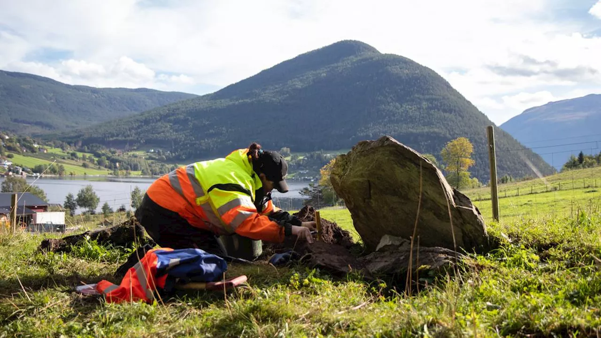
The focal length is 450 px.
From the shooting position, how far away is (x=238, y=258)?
527cm

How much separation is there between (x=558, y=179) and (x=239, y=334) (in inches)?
1581

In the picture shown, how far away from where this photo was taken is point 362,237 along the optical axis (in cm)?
625

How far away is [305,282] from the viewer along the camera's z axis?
163 inches

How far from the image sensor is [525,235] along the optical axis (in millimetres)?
5328

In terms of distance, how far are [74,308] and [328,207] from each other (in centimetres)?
3440

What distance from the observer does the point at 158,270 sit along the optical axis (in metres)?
4.09

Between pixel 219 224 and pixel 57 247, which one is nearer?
pixel 219 224

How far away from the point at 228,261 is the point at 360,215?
195cm

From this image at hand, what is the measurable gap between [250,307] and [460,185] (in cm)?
5590

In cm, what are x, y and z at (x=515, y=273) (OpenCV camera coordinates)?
(198, 96, 412)

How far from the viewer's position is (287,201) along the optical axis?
44.2m

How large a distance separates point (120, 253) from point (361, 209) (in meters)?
3.44

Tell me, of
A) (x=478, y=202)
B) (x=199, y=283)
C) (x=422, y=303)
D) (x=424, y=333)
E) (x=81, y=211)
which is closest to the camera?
(x=424, y=333)

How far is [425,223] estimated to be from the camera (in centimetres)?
541

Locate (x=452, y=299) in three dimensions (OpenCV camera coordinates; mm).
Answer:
(1130, 970, 3324)

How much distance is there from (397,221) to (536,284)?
79.4 inches

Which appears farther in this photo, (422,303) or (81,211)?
(81,211)

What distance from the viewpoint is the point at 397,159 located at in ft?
18.1

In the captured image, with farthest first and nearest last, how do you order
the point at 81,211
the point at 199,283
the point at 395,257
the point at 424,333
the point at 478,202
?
the point at 81,211, the point at 478,202, the point at 395,257, the point at 199,283, the point at 424,333

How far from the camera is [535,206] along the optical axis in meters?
20.3

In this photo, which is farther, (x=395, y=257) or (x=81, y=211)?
(x=81, y=211)

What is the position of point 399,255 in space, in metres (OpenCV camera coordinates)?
(1.09, 0.95, 4.93)
